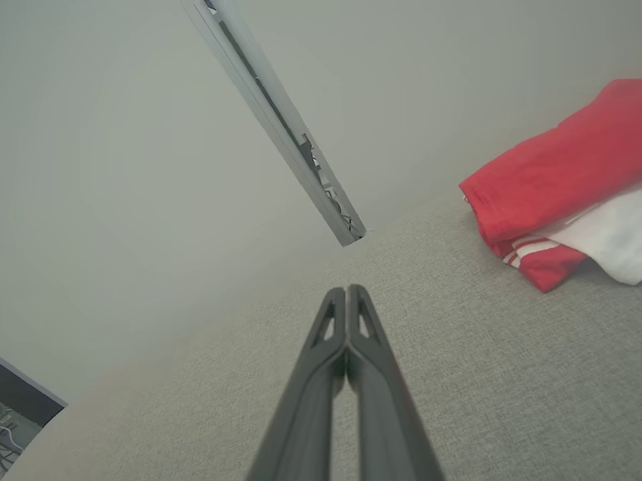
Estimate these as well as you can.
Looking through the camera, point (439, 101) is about 66 cm away.
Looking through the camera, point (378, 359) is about 8 cm away.
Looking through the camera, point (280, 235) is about 78 cm away.
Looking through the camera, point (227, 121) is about 69 cm away.
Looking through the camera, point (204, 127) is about 70 cm away.
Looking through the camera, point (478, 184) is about 31 cm away.
